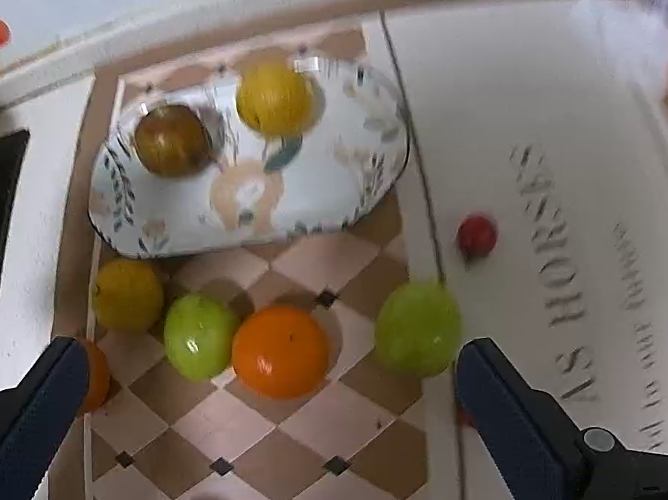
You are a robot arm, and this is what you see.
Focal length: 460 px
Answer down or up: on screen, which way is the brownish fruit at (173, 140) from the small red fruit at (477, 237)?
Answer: Up.
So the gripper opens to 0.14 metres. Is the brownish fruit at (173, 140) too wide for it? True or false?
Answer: False.
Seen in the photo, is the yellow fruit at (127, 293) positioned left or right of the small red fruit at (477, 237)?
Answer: Left.
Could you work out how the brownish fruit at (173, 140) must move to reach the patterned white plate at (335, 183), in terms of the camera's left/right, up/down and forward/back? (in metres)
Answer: Right by 0.123 metres; down by 0.033 metres; forward by 0.002 metres.
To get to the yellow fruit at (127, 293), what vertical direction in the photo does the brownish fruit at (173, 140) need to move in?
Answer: Down.
